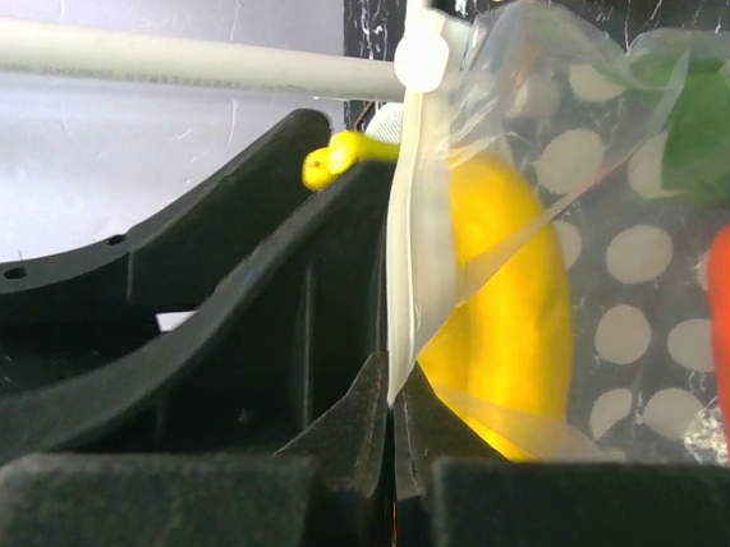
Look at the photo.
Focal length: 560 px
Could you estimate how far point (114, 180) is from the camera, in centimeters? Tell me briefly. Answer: The depth of point (114, 180) is 69.9 cm.
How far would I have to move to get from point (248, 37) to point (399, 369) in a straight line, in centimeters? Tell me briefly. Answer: The distance separating point (248, 37) and point (399, 369) is roughly 71.2 cm.
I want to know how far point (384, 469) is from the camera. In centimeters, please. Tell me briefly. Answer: The range from the camera to point (384, 469) is 8.0 cm.
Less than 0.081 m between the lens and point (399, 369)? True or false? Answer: false
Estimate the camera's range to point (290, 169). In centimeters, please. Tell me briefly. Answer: The camera is separated from point (290, 169) by 19.2 cm.
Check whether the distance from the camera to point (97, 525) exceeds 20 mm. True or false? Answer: true
